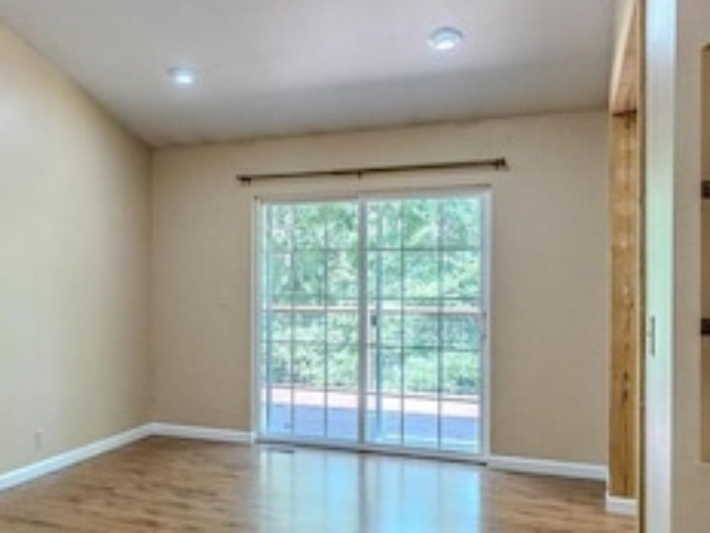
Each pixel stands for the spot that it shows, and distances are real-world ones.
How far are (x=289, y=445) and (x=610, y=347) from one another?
2416 millimetres

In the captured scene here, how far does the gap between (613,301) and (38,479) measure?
375cm

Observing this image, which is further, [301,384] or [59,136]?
[301,384]

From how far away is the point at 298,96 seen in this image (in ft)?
18.1

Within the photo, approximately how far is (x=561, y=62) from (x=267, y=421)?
336 cm

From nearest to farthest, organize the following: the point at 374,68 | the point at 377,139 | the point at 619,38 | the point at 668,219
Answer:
1. the point at 668,219
2. the point at 619,38
3. the point at 374,68
4. the point at 377,139

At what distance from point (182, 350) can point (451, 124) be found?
279 cm

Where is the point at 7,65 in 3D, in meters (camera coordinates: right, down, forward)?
(-2.22, -1.27, 4.56)

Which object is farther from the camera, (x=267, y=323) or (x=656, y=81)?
(x=267, y=323)

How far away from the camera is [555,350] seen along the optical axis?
5722 mm

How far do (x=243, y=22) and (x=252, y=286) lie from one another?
7.79ft

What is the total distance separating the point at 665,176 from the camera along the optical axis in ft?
7.57

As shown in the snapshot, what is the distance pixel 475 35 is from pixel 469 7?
312 millimetres

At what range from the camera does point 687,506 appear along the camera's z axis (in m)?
2.01

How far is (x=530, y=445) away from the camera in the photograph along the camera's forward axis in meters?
5.75

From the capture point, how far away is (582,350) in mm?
5676

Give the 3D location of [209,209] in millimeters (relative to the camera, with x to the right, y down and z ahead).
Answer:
(-1270, -472, 6374)

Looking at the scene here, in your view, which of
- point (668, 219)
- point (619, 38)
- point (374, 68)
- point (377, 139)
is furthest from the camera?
point (377, 139)

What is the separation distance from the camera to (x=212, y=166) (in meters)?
6.38

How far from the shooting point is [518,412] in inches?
227

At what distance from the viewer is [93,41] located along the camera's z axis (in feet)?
15.5

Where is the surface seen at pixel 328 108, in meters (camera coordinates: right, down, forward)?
(-0.26, -1.13, 5.70)

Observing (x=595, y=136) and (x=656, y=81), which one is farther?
(x=595, y=136)
